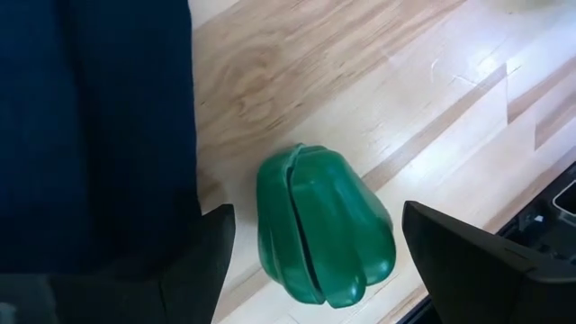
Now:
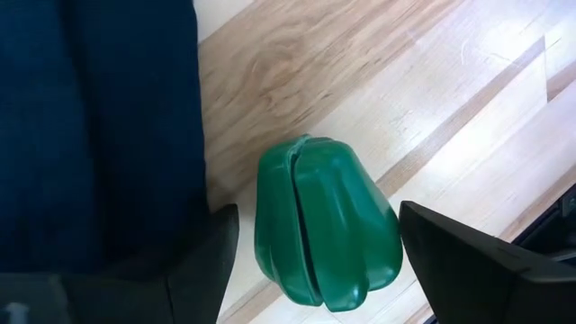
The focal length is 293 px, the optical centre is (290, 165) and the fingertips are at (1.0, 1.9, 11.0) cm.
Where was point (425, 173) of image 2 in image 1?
[393, 185]
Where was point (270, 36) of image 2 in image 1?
[245, 42]
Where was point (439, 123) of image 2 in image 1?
[409, 137]
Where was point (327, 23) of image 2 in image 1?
[302, 34]
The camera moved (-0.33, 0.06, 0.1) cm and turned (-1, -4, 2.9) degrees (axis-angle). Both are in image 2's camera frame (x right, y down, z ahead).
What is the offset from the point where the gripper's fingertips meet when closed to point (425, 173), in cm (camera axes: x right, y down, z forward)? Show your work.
Match in image 1: (393, 185)
Lens distortion: small
Without the rotation = (393, 185) rotated by (1, 4, -2.9) degrees = (417, 174)
Shift in x = 417 - 425 = -8 px, too small to triangulate
Depth ≈ 14.7 cm
Right of the camera = (x - centre x) * depth / focal length = (425 - 290) * 14.7 / 293 = 6.8 cm
Down from the camera = (y - centre y) * depth / focal length = (173 - 165) * 14.7 / 293 = 0.4 cm
Offset = (right, down, depth) - fingertips = (6.8, 0.4, 14.7) - (1.0, 1.9, 11.0) = (5.8, -1.5, 3.7) cm
Between the fingers? no
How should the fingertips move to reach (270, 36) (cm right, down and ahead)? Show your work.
Match in image 1: (245, 42)
Lens distortion: small
Without the rotation = (245, 42) rotated by (1, 4, -2.9) degrees = (259, 39)
Shift in x = 259 - 270 = -11 px
Pixels from centre = 259 - 290 = -31 px
Depth = (focal length * move right - pixels from centre * move ahead) / shift = (293 * (-0.33) - (-31) * 0.1) / (-11) = (-96.69 - (-3.1)) / (-11) = -93.59 / (-11) = 8.5 cm
Right of the camera = (x - centre x) * depth / focal length = (270 - 290) * 8.5 / 293 = -0.6 cm
Down from the camera = (y - centre y) * depth / focal length = (36 - 165) * 8.5 / 293 = -3.7 cm
Offset = (right, down, depth) - fingertips = (-0.6, -3.7, 8.5) - (1.0, 1.9, 11.0) = (-1.6, -5.6, -2.5) cm
Between the fingers? no
